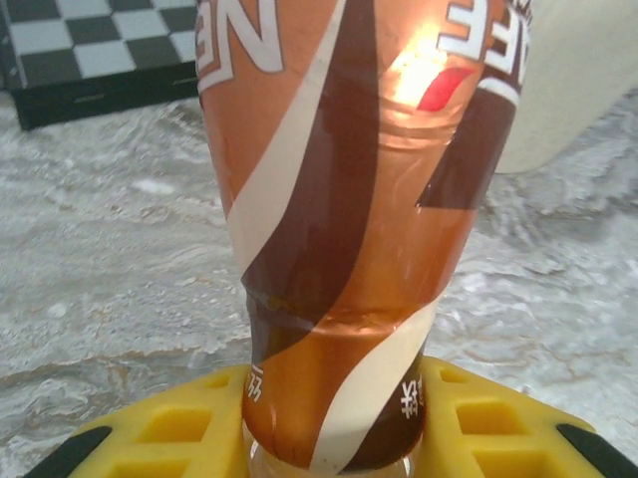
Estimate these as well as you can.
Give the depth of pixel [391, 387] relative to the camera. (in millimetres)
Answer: 63 mm.
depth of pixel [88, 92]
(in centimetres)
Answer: 31.7 cm.
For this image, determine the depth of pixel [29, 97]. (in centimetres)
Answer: 29.8 cm.
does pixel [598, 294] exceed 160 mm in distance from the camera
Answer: Yes.
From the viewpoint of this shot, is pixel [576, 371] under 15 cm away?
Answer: No.
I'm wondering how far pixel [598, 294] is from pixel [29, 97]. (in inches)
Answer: 19.5 in.
